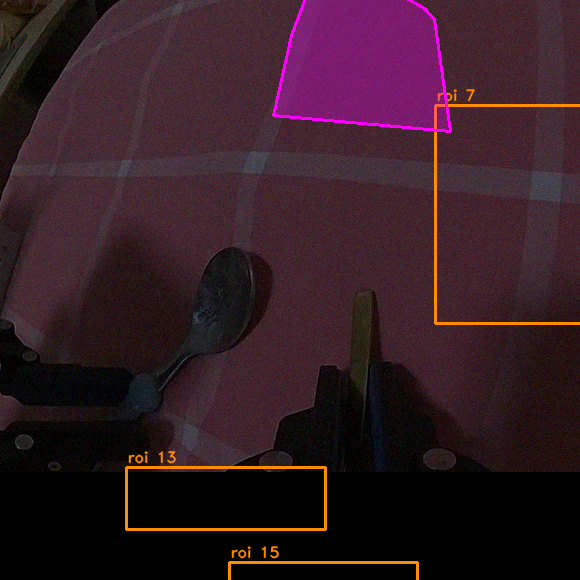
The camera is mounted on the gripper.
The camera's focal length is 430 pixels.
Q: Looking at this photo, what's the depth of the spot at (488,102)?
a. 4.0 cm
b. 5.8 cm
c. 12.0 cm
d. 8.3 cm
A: c.
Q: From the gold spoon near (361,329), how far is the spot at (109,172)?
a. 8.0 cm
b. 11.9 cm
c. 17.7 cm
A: c.
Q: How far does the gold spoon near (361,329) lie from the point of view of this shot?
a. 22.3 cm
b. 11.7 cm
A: b.
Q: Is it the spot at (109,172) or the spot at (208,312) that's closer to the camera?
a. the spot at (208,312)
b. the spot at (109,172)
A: a.
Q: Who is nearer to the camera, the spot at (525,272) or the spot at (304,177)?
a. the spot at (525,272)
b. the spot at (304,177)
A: a.
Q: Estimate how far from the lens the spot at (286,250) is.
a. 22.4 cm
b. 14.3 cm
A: b.
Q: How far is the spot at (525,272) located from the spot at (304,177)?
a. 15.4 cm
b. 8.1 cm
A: b.
